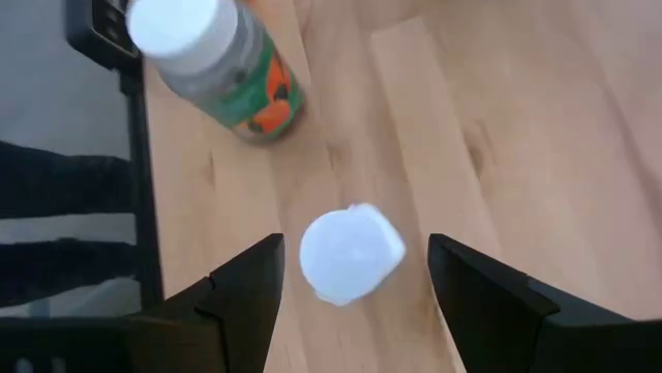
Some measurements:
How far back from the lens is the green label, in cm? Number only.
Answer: 19.0
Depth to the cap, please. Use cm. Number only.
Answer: 14.7
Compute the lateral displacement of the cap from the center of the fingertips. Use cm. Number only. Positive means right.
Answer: -0.1
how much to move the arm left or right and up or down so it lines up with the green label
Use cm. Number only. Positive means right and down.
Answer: -5.6, -4.0
